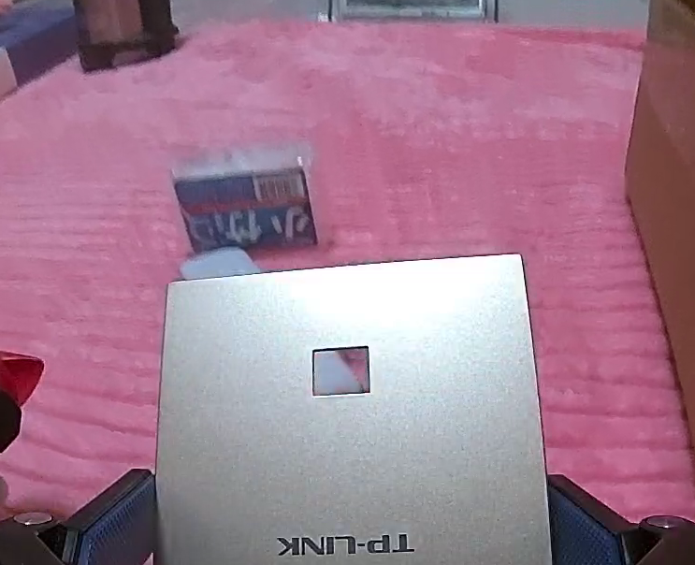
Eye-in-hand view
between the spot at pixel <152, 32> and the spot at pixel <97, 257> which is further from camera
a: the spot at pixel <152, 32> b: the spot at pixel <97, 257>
a
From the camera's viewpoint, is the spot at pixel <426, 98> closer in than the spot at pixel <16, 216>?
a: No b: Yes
a
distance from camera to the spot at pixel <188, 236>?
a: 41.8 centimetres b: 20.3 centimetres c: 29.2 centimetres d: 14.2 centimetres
a
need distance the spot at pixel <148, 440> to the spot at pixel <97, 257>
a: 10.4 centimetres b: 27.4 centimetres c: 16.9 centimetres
c
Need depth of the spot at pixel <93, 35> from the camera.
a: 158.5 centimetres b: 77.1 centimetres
b
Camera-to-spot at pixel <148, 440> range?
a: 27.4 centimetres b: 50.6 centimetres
a
